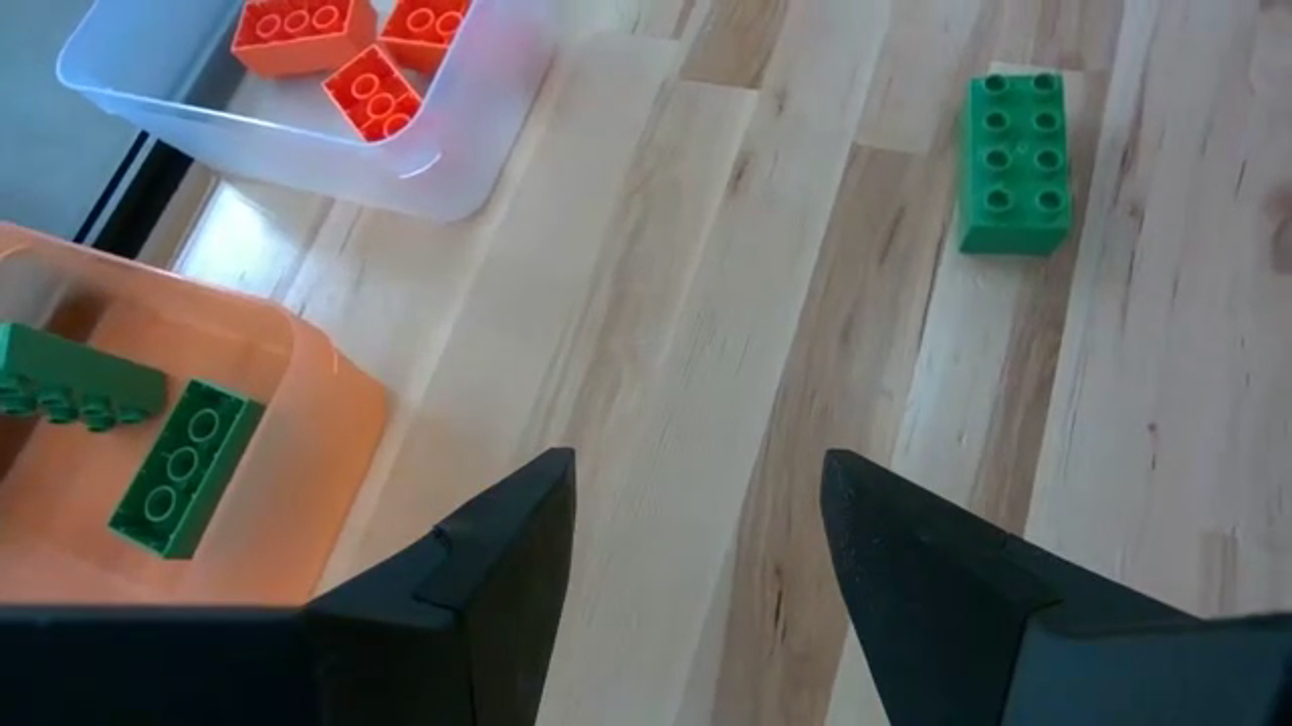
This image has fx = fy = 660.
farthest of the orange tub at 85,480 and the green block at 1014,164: the orange tub
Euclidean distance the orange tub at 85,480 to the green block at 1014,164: 39.2 centimetres
